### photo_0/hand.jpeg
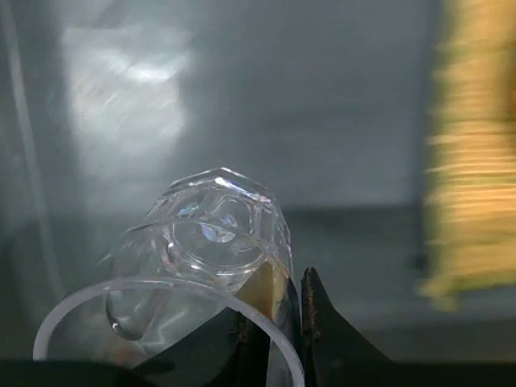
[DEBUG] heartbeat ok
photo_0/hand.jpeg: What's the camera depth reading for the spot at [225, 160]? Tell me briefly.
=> Estimated at 24.3 cm.
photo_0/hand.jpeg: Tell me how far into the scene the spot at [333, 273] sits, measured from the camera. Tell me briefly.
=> Looks like 26.6 cm.
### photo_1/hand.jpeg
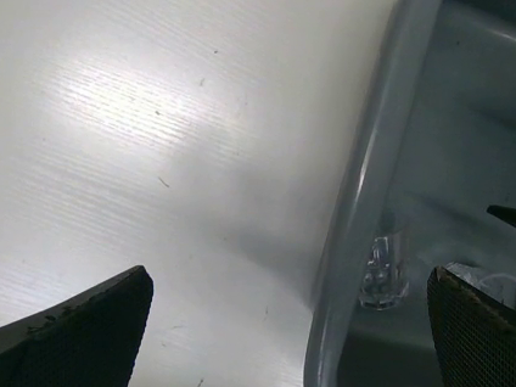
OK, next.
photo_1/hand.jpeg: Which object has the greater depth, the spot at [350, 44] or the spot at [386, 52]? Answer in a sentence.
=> The spot at [350, 44] sits farther back.
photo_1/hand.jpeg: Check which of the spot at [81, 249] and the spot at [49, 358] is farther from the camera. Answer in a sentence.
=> The spot at [81, 249] is further away.
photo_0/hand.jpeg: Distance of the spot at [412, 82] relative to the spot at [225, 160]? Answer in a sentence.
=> The distance is about 10.1 cm.
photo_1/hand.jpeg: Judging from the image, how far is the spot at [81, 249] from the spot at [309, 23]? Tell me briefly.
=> Just about 26.9 cm.
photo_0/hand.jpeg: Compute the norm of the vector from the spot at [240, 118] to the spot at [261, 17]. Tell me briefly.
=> Roughly 4.7 cm in a straight line.
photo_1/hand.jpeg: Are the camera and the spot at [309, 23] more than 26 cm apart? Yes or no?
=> Yes
